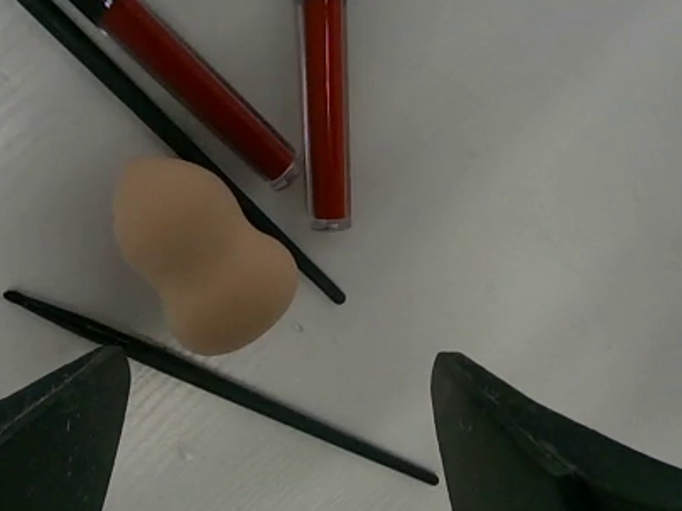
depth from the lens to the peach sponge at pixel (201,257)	163 mm
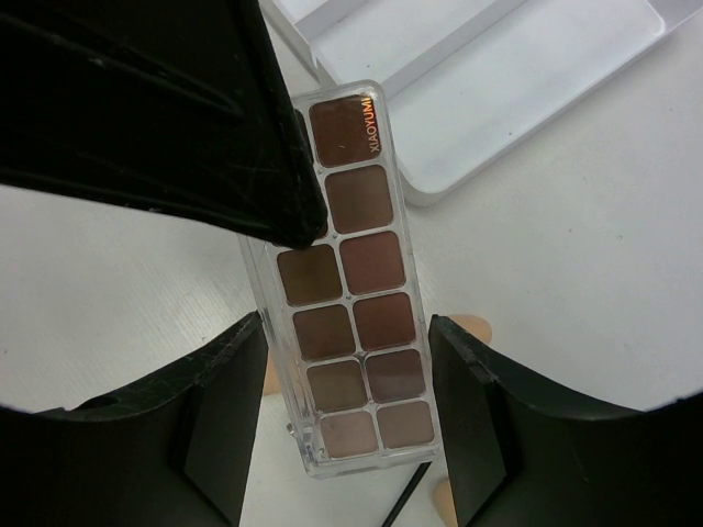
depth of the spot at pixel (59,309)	333 mm
